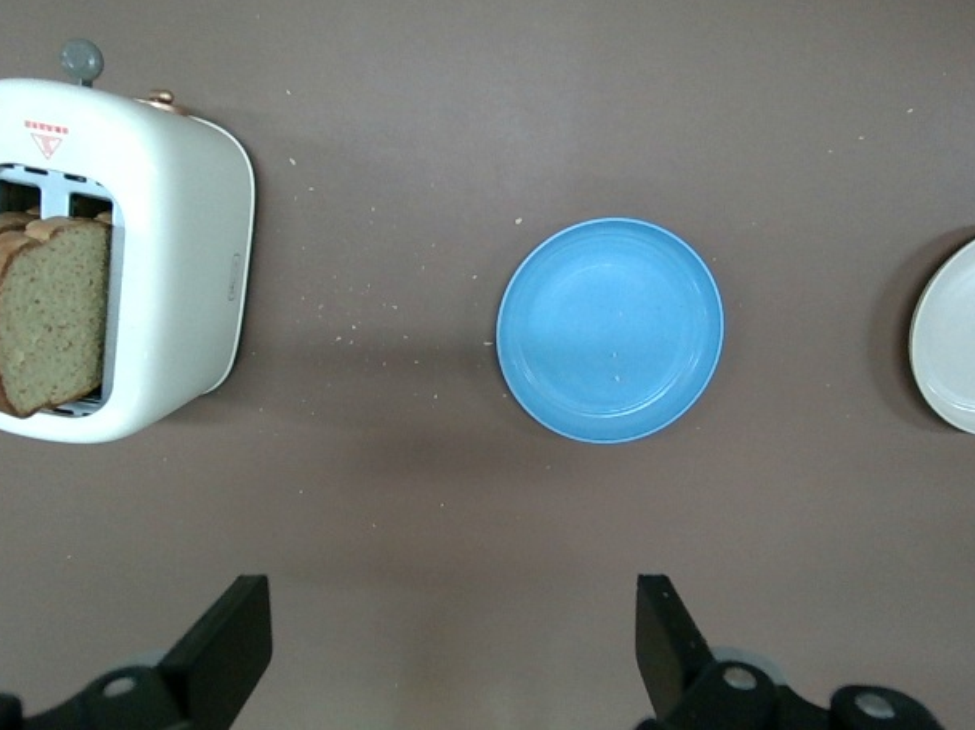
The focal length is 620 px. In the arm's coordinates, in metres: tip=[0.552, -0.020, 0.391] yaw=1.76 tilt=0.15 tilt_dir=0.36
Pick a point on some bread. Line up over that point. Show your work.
Bread: pixel (48, 314)
Where the gripper would land: (470, 316)
Offset right in the image ≈ -0.233 m
Offset up in the image ≈ 0.044 m
Image right, in the arm's axes = (cos(yaw), sin(yaw)) = (cos(1.76), sin(1.76)) = (-0.188, 0.982)
Image up, in the arm's axes = (-sin(yaw), cos(yaw)) = (-0.982, -0.188)
Move = offset right × image right + offset up × image up = -0.233 × (-0.188, 0.982) + 0.044 × (-0.982, -0.188) = (0.001, -0.237) m
Goal = tip + move = (0.552, -0.020) + (0.001, -0.237) = (0.553, -0.257) m
Distance to move = √(0.001² + (-0.237)²) = 0.237 m
Lined up before the move (within 0.02 m)? 0.237 ≥ 0.02, so no
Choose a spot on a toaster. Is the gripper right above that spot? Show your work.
Toaster: pixel (172, 252)
Where the gripper would land: (470, 316)
Offset right in the image ≈ -0.184 m
Offset up in the image ≈ 0.073 m
Image right, in the arm's axes = (cos(yaw), sin(yaw)) = (cos(1.76), sin(1.76)) = (-0.188, 0.982)
Image up, in the arm's axes = (-sin(yaw), cos(yaw)) = (-0.982, -0.188)
Move = offset right × image right + offset up × image up = -0.184 × (-0.188, 0.982) + 0.073 × (-0.982, -0.188) = (-0.037, -0.194) m
Goal = tip + move = (0.552, -0.020) + (-0.037, -0.194) = (0.515, -0.214) m
Distance to move = √((-0.037)² + (-0.194)²) = 0.197 m
Lined up (within 0.02 m)? 0.197 ≥ 0.02, so no
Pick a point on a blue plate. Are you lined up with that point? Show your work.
Blue plate: pixel (609, 330)
Where the gripper would land: (470, 316)
Offset right in the image ≈ 0.122 m
Offset up in the image ≈ -0.014 m
Image right, in the arm's axes = (cos(yaw), sin(yaw)) = (cos(1.76), sin(1.76)) = (-0.188, 0.982)
Image up, in the arm's axes = (-sin(yaw), cos(yaw)) = (-0.982, -0.188)
Move = offset right × image right + offset up × image up = 0.122 × (-0.188, 0.982) + (-0.014) × (-0.982, -0.188) = (-0.009, 0.122) m
Goal = tip + move = (0.552, -0.020) + (-0.009, 0.122) = (0.543, 0.102) m
Distance to move = √((-0.009)² + 0.122²) = 0.122 m
Lined up (within 0.02 m)? 0.122 ≥ 0.02, so no
